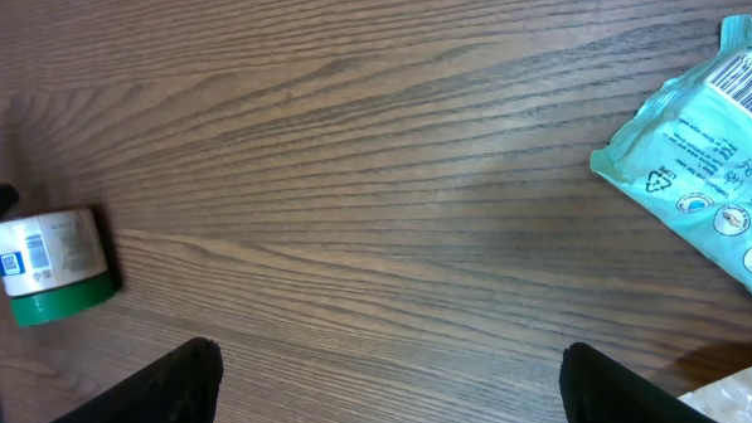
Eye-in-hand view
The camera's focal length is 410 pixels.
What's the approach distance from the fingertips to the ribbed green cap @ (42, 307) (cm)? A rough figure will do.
18 cm forward.
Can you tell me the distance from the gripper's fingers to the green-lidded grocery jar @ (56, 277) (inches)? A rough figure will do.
approx 13 in
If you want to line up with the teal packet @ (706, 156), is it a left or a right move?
I'd say right.
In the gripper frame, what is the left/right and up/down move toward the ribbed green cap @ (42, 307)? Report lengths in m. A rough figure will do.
Shift 0.28 m left and 0.13 m down.
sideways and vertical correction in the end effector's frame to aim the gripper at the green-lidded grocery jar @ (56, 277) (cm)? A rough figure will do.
Move 27 cm left and 10 cm down.
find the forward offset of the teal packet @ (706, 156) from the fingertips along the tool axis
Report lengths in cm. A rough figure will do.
The teal packet @ (706, 156): 9 cm.
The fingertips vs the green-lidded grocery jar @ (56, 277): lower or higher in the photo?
In the photo, the fingertips appear lower than the green-lidded grocery jar @ (56, 277).
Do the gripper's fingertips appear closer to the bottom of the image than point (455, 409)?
No.
